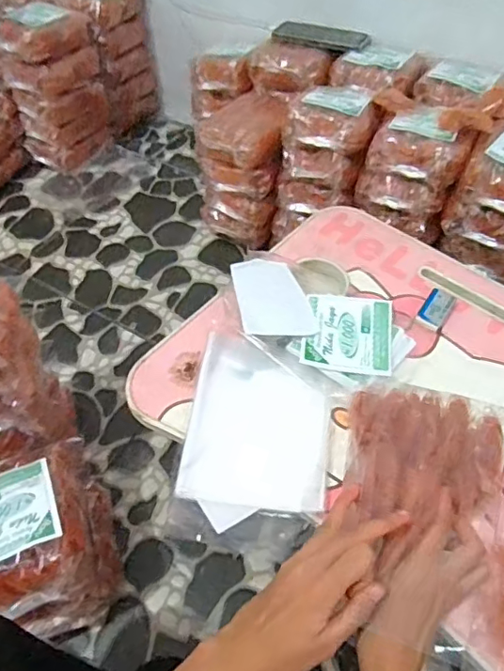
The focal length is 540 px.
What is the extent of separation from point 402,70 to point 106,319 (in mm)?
612

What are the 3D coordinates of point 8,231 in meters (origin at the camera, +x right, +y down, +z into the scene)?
(-0.462, -0.198, 1.023)

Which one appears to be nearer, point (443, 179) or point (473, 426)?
point (473, 426)

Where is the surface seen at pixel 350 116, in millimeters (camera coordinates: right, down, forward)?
(141, -316, 773)

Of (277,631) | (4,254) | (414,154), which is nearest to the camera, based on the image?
(277,631)

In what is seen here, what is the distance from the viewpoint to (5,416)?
0.57 metres

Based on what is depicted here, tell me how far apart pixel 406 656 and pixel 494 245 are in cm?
55.9

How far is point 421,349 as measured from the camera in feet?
1.87

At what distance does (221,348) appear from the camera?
55.8 centimetres

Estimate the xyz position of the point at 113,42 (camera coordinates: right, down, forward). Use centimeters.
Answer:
(-26.6, -56.2, 103.2)

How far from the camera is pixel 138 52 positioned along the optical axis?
1.10 meters

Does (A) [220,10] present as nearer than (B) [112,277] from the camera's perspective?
No

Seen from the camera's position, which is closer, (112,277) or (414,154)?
(414,154)

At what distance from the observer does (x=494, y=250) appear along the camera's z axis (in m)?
0.76

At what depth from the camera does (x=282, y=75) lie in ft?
2.84

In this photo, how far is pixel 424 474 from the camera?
0.43 m

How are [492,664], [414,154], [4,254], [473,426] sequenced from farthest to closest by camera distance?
[4,254] > [414,154] > [473,426] > [492,664]

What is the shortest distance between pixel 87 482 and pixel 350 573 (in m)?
0.42

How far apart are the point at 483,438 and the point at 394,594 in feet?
0.50

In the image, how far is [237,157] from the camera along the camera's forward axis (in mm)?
836

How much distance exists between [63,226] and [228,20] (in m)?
0.52

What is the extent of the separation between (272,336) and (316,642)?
290 millimetres

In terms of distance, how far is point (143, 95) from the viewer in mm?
1166
